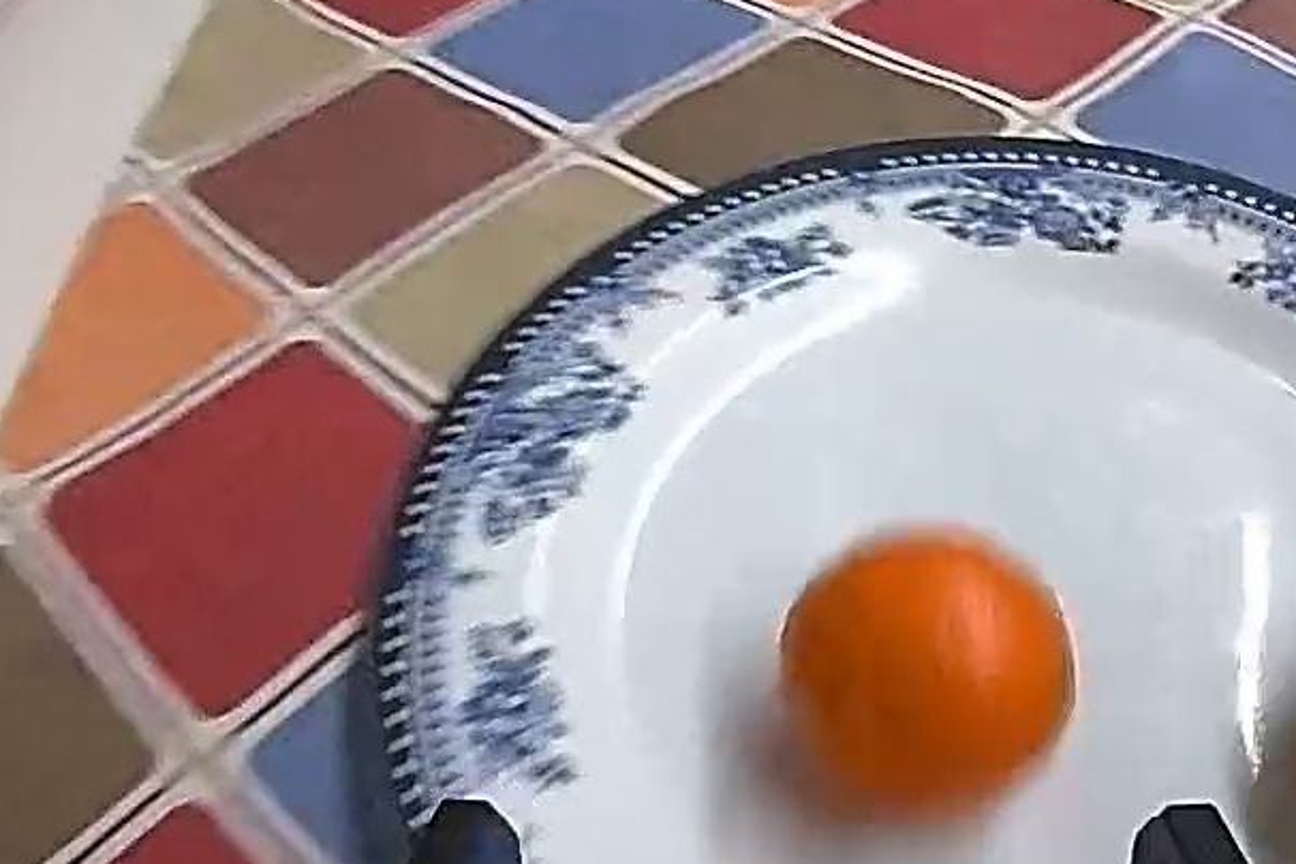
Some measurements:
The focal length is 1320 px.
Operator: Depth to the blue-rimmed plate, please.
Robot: Around 243mm.
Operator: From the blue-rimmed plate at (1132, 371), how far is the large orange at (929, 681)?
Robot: Roughly 103mm in a straight line.
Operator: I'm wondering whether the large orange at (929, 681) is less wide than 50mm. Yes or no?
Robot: Yes
